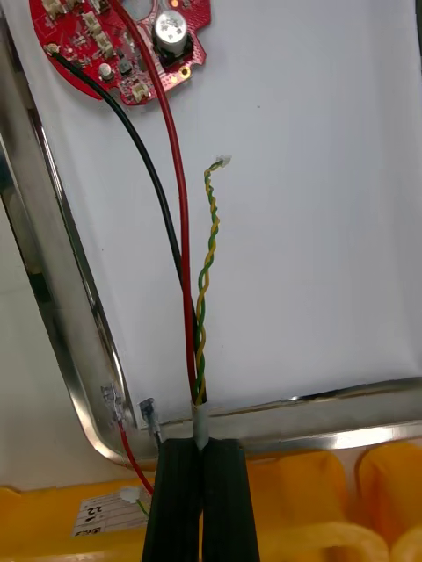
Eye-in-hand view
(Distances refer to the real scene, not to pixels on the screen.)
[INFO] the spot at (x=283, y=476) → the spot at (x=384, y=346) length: 10.7 centimeters
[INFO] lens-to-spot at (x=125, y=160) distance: 20.3 centimeters
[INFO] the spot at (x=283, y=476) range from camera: 22.6 centimeters
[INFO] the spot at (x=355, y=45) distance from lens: 18.0 centimeters
